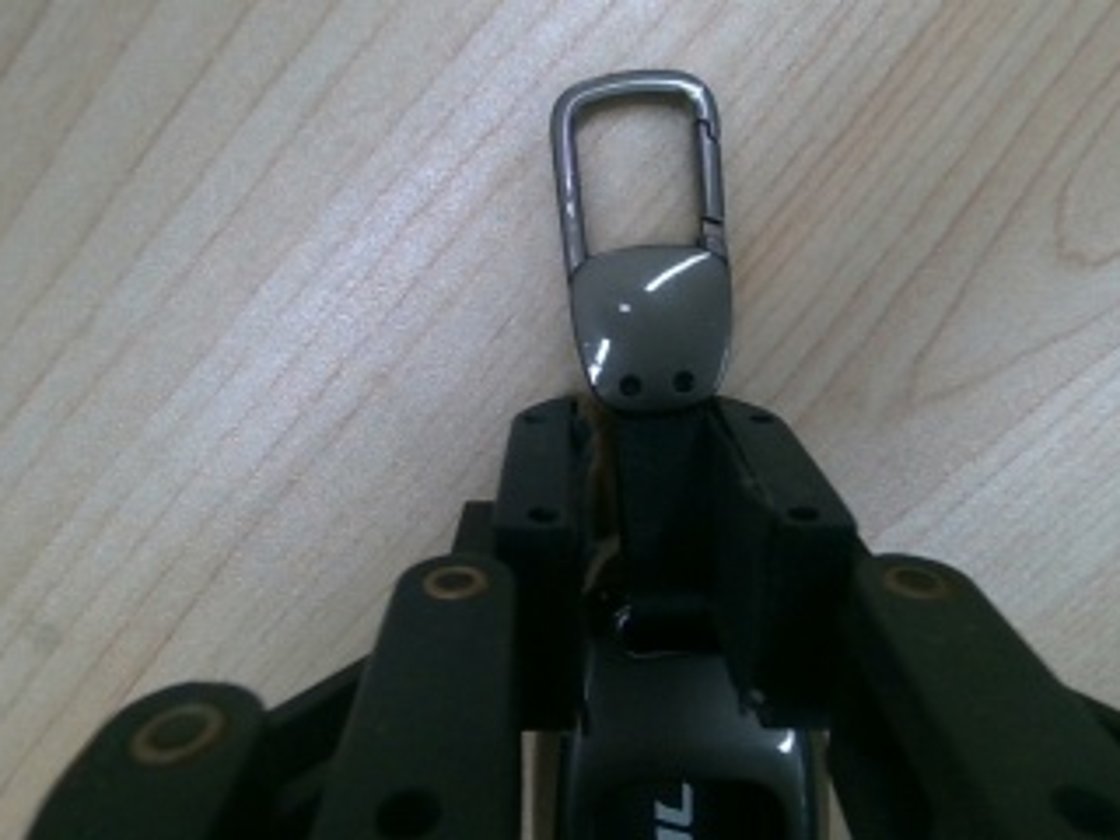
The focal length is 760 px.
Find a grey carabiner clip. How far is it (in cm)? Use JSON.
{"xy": [649, 288], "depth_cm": 8.4}
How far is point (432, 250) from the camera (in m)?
0.104
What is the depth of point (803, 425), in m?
0.108
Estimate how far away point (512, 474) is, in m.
0.079
